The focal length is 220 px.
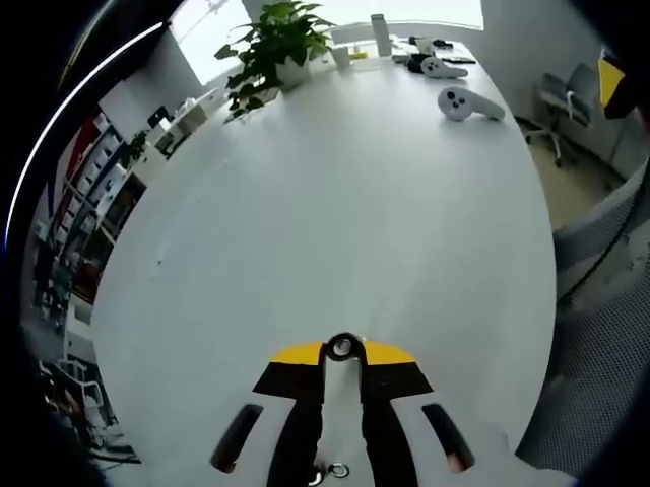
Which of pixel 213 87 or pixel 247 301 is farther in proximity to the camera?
pixel 213 87

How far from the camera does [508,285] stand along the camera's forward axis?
0.157m

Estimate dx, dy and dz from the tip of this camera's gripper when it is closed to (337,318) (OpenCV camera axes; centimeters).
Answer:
(0.2, 1.4, 6.6)

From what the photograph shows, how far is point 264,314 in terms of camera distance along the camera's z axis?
0.211 meters

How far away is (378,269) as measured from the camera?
8.01 inches

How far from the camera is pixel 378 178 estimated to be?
0.261m

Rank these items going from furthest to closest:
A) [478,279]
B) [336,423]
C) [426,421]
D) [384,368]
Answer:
[478,279], [336,423], [384,368], [426,421]

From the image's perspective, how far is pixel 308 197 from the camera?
275 millimetres

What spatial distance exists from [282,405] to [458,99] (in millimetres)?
431

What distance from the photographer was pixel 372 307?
187 millimetres

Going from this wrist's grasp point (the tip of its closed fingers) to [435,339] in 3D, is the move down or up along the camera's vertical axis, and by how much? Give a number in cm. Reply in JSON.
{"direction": "down", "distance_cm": 2.7}

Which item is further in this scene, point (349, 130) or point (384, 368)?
point (349, 130)

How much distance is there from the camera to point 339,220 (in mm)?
243

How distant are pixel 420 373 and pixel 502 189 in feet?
0.822

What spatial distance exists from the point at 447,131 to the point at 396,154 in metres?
0.110

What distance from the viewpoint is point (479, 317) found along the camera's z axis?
0.154 m

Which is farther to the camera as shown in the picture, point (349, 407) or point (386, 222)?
point (386, 222)

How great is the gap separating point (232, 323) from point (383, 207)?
0.717 feet

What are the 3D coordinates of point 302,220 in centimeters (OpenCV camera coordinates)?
(-4.5, -3.3, 25.8)

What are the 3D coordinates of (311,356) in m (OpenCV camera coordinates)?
(-0.013, 0.049, 0.089)

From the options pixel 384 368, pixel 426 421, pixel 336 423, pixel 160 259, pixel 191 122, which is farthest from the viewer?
pixel 191 122

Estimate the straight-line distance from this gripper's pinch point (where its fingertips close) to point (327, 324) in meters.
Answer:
0.069

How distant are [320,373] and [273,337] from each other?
139 mm

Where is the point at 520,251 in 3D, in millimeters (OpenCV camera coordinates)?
(190, 3, 166)

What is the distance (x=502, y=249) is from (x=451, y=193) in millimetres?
88

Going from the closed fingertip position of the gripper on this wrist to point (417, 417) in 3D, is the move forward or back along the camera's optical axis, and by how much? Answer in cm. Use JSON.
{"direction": "back", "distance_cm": 7.6}

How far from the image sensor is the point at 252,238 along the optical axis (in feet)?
0.876
